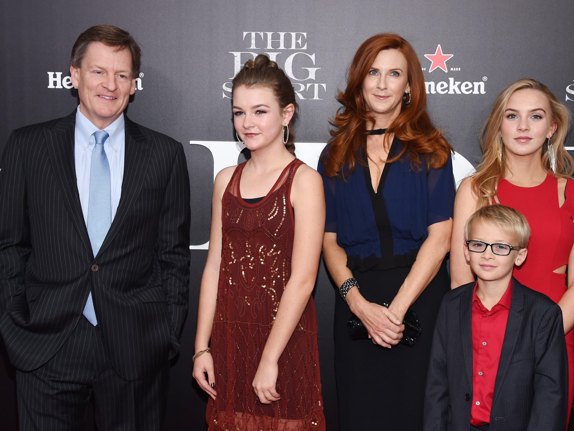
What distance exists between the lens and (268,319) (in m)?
1.94

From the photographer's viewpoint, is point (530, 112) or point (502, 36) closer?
point (530, 112)

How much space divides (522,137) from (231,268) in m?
1.39

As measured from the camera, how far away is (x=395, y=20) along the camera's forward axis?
8.90ft

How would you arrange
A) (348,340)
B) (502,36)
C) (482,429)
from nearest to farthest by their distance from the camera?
1. (482,429)
2. (348,340)
3. (502,36)

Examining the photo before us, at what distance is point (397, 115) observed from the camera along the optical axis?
2257 mm

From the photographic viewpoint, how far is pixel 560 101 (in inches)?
105

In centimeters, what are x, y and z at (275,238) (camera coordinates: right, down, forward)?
(-4, 9, 191)

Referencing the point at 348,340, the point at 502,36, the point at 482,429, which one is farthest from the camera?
the point at 502,36

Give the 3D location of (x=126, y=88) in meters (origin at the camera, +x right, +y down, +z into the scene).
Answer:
(-0.67, -0.53, 2.13)

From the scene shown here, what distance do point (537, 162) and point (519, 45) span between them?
0.80 meters

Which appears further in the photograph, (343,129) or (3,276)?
(343,129)

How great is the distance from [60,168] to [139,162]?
29 cm

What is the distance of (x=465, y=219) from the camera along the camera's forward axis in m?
2.15

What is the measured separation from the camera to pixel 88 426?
293cm

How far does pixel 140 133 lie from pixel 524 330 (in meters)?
1.69

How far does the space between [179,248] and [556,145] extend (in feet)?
5.77

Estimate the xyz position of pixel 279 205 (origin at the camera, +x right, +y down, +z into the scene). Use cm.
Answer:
(-3, -4, 191)

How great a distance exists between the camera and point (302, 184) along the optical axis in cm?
192

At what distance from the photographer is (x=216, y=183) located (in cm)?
216

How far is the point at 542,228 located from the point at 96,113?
190 centimetres

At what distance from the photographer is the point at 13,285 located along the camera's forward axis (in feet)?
6.49
